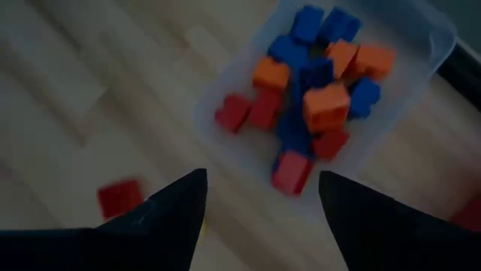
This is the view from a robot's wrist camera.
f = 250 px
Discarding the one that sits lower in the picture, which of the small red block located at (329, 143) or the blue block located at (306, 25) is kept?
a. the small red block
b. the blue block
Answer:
b
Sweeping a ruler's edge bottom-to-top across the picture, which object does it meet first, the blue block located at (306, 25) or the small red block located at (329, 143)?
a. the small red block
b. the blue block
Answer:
a
